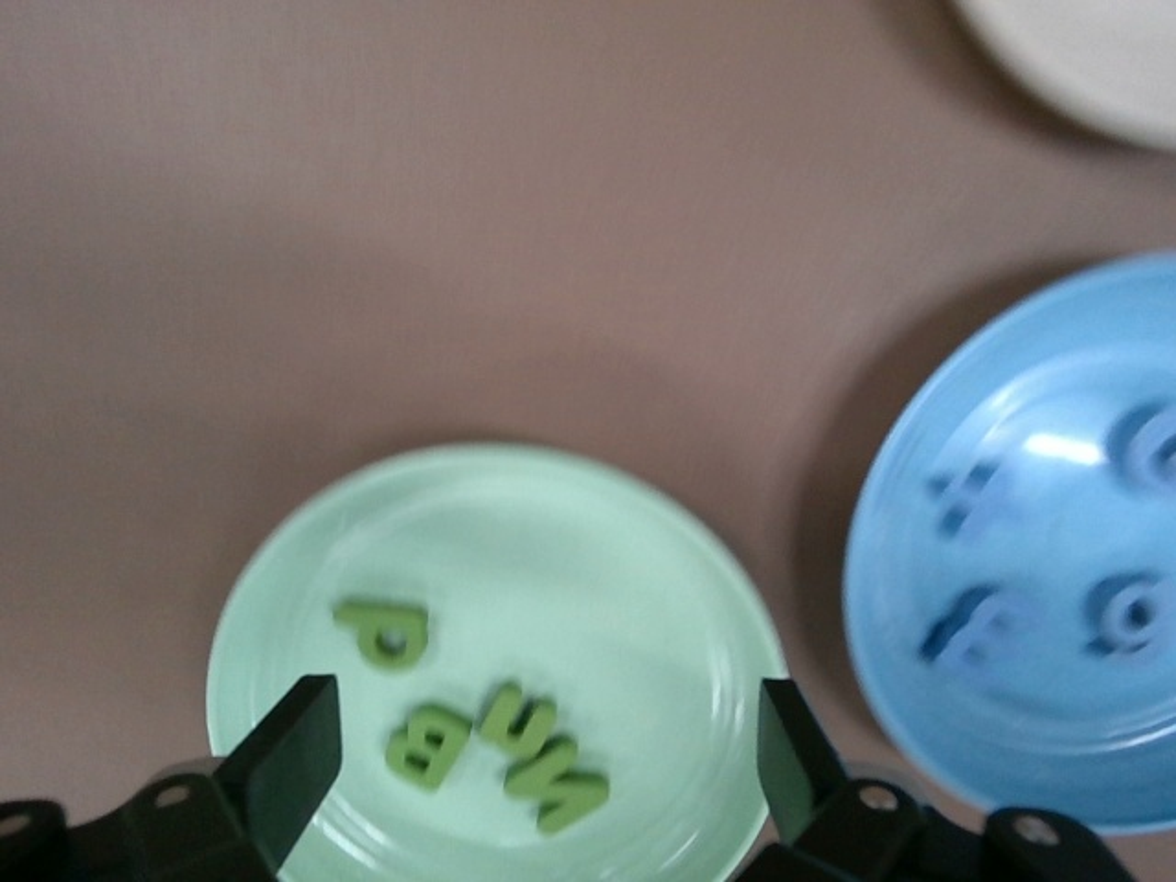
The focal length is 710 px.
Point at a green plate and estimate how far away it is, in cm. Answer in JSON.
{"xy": [570, 583], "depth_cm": 25.5}
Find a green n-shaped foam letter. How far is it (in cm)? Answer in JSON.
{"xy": [570, 794], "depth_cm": 26.5}
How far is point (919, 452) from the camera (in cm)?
23.8
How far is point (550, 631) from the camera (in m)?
0.259
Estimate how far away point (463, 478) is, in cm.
23.4
